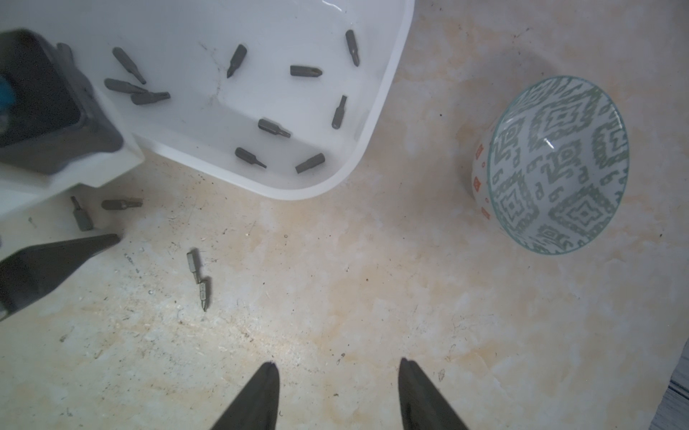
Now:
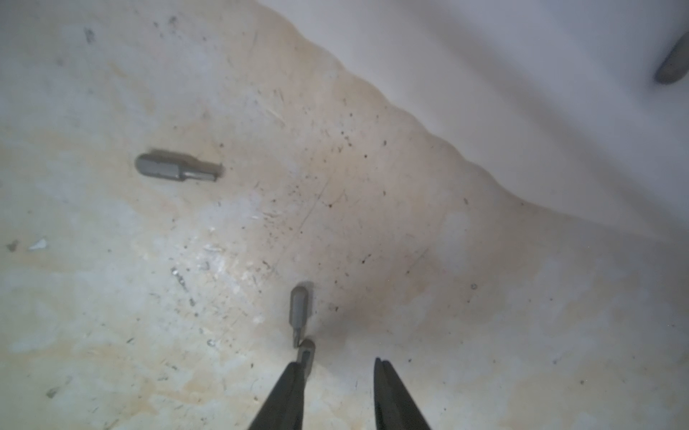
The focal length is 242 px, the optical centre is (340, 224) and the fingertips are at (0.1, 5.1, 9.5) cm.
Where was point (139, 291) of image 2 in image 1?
[108, 269]
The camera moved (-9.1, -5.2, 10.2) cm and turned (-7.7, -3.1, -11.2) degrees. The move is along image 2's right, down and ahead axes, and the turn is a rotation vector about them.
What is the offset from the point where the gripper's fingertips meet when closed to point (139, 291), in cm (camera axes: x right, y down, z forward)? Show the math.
Same point in image 1: (108, 269)
Lens distortion: small
Without the rotation = (108, 269) rotated by (7.7, 3.1, 11.2) degrees = (132, 193)
Parallax in y = 193 - 291 = -98 px
Pixels from centre = 193 - 224 = -31 px
Depth = (focal length * move down - pixels from centre * move ahead) / parallax = (242 * (-5.2) - (-31) * 10.2) / (-98) = (-1258.4 - (-316.2)) / (-98) = -942.2 / (-98) = 9.6 cm
Right of the camera ≈ -8.0 cm
Down from the camera ≈ 2.5 cm
From the fingertips = (right, down, depth) - fingertips = (-8.0, 2.5, 9.6) - (0.1, 5.1, 9.5) = (-8.1, -2.6, 0.1) cm
Would closing now pinch that exact spot? no
